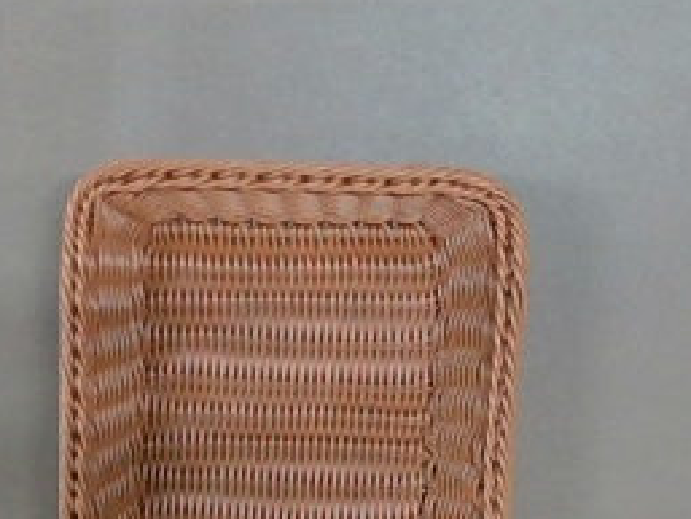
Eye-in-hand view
Compute the depth of the spot at (479,130) in camera coordinates. Answer in centimeters.
60.6 centimeters
What's the depth to the spot at (28,82)? Answer in centimeters.
59.7 centimeters
How far is the spot at (28,82) to the spot at (479,9)? Answer in centimeters.
26.2 centimeters
distance from camera to the spot at (590,143)? Answer in centimeters.
60.7 centimeters
